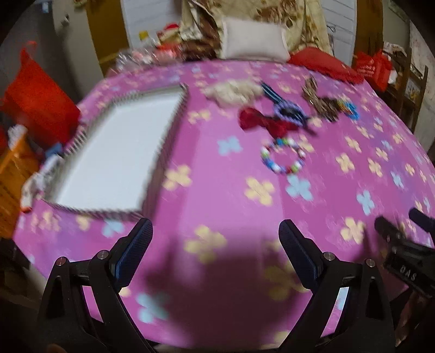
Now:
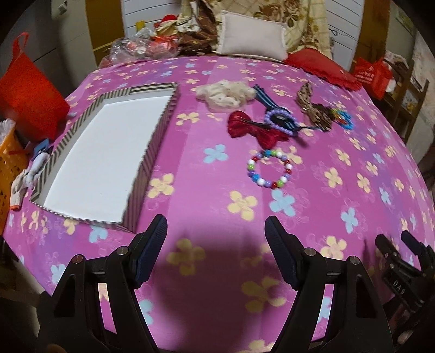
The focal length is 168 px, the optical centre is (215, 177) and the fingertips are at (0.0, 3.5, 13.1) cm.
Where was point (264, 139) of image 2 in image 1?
[276, 131]
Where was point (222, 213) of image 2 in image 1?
[240, 199]
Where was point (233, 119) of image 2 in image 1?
[243, 114]
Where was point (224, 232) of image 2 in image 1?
[244, 218]
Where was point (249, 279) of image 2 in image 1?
[271, 264]
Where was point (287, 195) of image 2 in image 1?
[303, 180]
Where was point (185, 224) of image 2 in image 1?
[204, 211]
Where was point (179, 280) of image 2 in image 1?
[198, 268]
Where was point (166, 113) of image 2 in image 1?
[178, 112]
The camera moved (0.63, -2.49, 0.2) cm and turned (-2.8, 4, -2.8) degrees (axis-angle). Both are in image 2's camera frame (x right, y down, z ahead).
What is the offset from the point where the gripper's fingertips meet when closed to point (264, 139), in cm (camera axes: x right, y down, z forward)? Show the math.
In image 1: (276, 131)
Lens distortion: too large to triangulate
Estimated depth ≈ 25.3 cm
Right of the camera ≈ 7.9 cm
Down from the camera ≈ -6.0 cm
Offset = (right, down, depth) − fingertips = (7.9, -6.0, 25.3) − (0.0, 3.5, 13.1) = (7.9, -9.5, 12.2) cm
Between the fingers? no
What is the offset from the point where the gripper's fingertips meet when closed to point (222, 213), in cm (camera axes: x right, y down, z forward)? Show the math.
In image 1: (240, 199)
Lens distortion: small
Corrected for the turn = (240, 199) rotated by (2.8, -4, 2.8) degrees = (227, 191)
Shift in y = 191 − 213 = -22 px
Pixels from centre = 191 − 177 = 14 px
Depth = (focal length × move down − pixels from centre × move ahead) / shift = (168 × (-2.49) − 14 × 0.2) / (-22) = (-418.32 − 2.8) / (-22) = -421.12 / (-22) = 19.1 cm
Right of the camera = (x − centre x) × depth / focal length = (222 − 215) × 19.1 / 168 = 0.8 cm
Down from the camera = (y − centre y) × depth / focal length = (213 − 177) × 19.1 / 168 = 4.1 cm
Offset = (right, down, depth) − fingertips = (0.8, 4.1, 19.1) − (0.0, 3.5, 13.1) = (0.8, 0.6, 6.0) cm
Between the fingers? no
